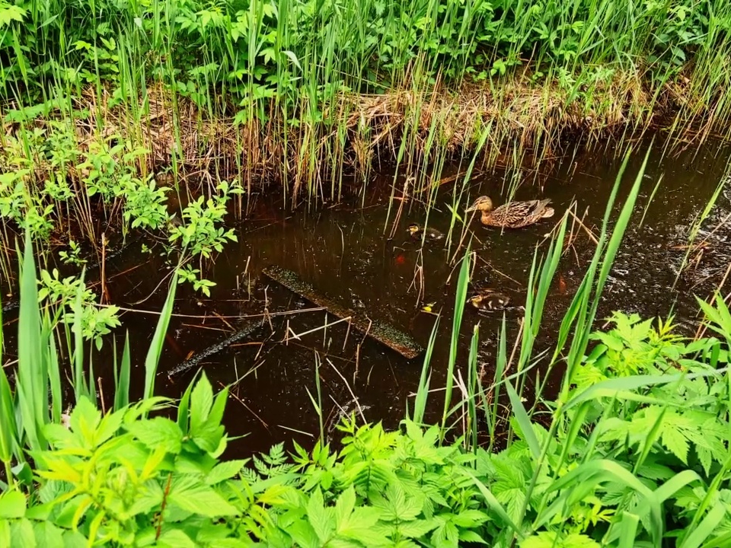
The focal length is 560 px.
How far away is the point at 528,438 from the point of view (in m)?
1.19

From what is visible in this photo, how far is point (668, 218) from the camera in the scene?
406 centimetres

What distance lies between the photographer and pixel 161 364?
2.63 metres

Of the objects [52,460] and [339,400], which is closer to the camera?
[52,460]

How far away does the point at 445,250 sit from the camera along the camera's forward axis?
362cm

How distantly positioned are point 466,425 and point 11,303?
2348mm

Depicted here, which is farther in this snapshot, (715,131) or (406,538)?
(715,131)

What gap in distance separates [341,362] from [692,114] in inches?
164

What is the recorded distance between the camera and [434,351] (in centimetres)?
283

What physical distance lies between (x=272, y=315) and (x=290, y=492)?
1.83 meters

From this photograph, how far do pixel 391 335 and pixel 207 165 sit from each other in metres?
1.74

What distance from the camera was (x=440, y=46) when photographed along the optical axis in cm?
396

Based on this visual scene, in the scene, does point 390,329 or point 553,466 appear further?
point 390,329

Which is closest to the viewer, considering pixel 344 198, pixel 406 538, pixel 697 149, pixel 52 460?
pixel 52 460

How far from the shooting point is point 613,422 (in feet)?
3.82

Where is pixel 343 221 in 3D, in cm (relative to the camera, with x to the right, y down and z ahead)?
(-15, -35, 379)

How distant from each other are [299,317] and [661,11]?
374cm

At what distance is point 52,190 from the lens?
2.76 metres

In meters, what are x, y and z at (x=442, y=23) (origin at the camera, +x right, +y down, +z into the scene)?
(0.58, -1.93, 4.34)

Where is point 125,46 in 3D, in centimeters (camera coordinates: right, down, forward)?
(-137, -130, 311)

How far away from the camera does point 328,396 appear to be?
257 centimetres

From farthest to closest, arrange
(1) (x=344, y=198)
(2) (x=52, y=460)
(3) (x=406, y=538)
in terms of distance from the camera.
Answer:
(1) (x=344, y=198) → (3) (x=406, y=538) → (2) (x=52, y=460)

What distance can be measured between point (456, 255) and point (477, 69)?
2125mm
